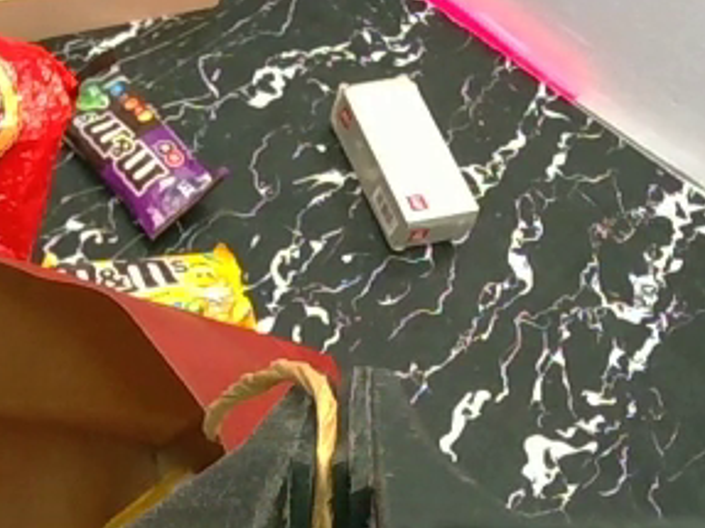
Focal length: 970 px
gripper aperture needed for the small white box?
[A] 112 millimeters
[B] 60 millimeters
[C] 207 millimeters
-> B
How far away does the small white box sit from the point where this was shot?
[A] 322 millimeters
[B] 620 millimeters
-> B
